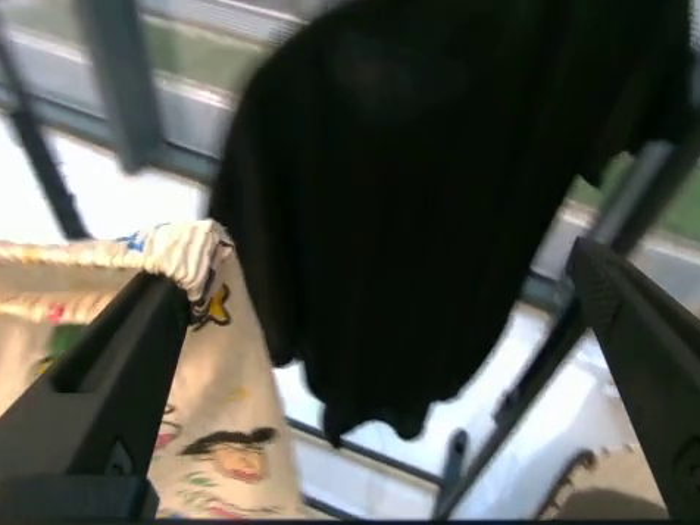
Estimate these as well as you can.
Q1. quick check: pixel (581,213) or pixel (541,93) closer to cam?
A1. The nearer to the camera, of pixel (581,213) and pixel (541,93), is pixel (541,93).

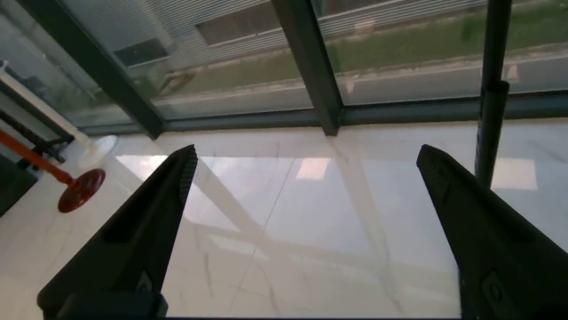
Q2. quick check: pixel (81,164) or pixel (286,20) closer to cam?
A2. The nearer to the camera, of pixel (81,164) and pixel (286,20), is pixel (286,20).

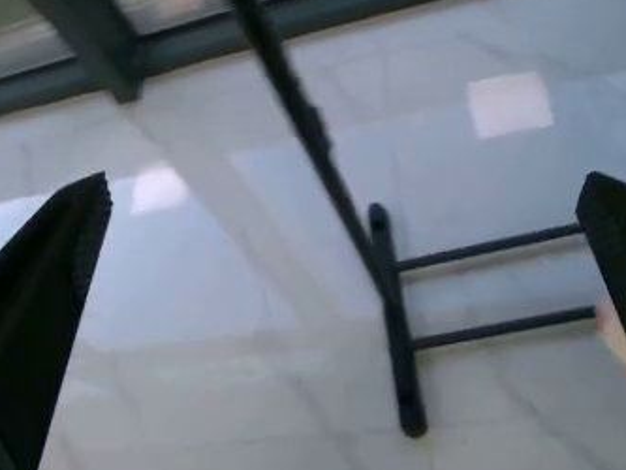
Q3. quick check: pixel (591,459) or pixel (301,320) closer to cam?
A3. The nearer to the camera, of pixel (591,459) and pixel (301,320), is pixel (591,459).

